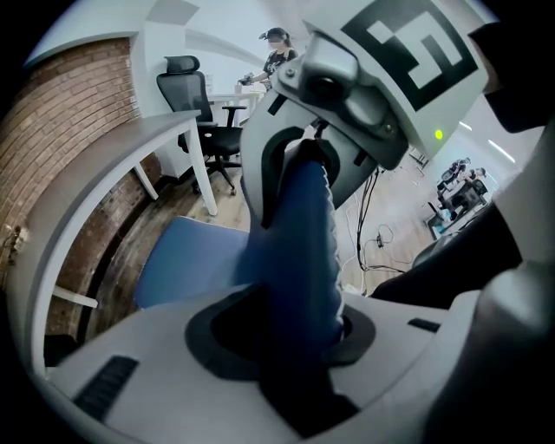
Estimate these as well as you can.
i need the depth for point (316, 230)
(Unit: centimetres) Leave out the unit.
8.7

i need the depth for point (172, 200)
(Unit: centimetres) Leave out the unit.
101.5

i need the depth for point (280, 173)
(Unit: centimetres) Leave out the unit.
12.1

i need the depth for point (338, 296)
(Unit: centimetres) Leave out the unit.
6.0

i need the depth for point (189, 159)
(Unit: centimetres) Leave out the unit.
112.9

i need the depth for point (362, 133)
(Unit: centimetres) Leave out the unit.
6.9

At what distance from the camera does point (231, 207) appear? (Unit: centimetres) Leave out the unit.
105.7

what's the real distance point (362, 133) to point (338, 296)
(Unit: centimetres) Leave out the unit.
10.3

